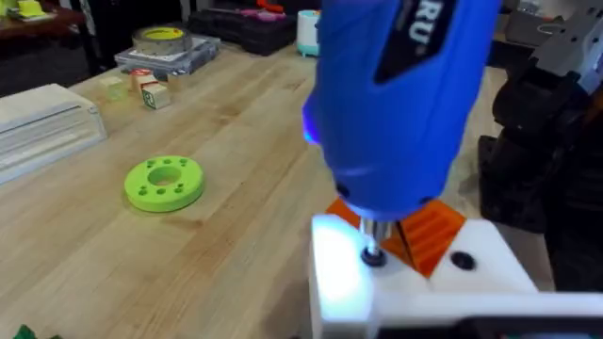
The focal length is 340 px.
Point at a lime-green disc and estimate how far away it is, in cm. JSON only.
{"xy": [164, 185], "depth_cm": 41.6}
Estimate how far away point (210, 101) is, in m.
0.607
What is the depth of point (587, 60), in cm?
34.4
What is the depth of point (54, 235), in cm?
35.0
